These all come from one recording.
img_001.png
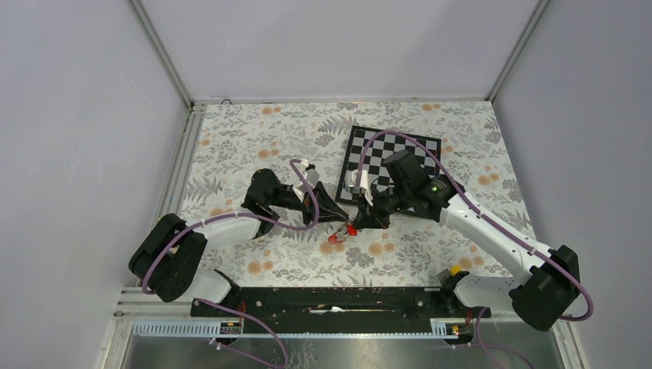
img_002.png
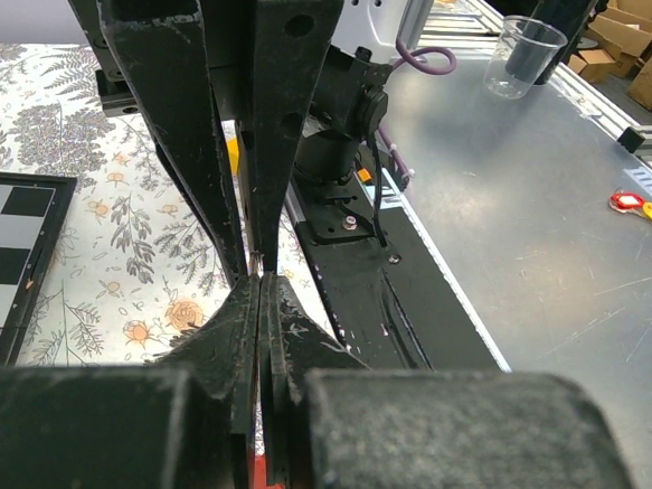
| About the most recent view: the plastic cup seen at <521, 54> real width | 0.075 meters |
